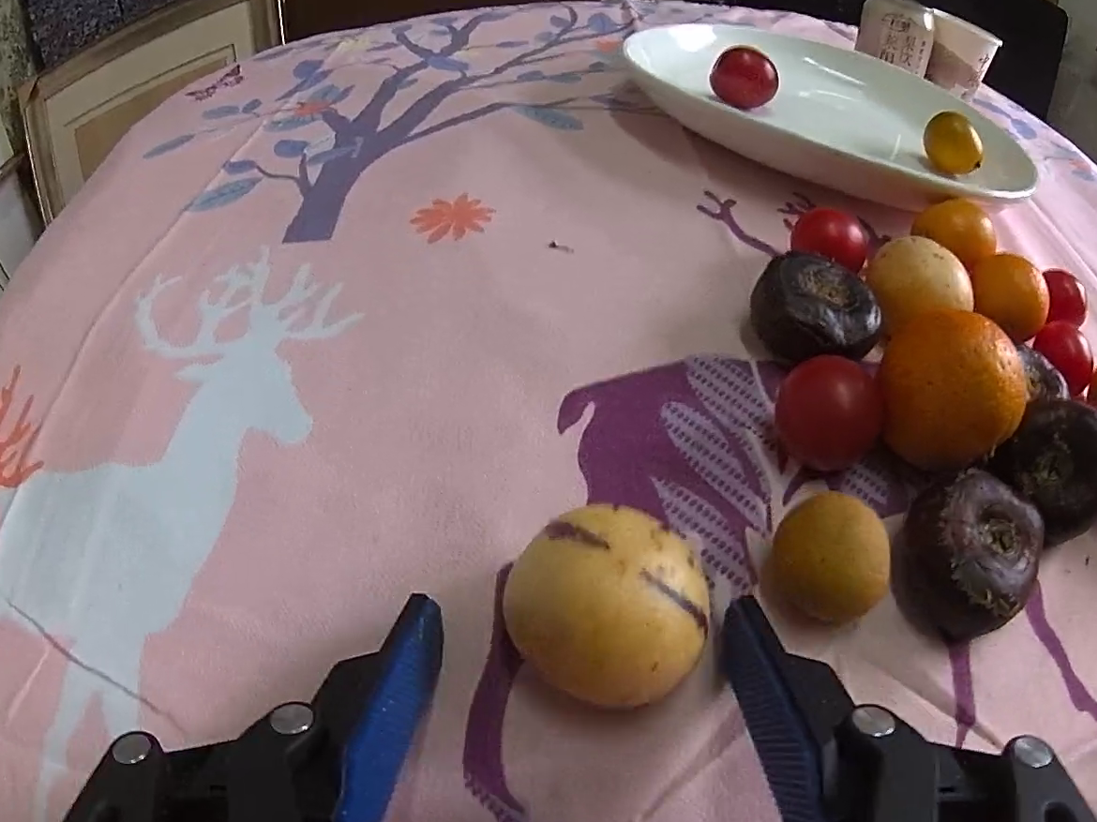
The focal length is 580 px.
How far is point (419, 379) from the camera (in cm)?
16.1
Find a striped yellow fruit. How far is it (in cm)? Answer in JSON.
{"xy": [608, 605], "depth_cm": 9.5}
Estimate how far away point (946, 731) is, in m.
0.11
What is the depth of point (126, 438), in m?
0.14
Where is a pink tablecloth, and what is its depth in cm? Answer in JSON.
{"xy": [402, 431], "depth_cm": 15.1}
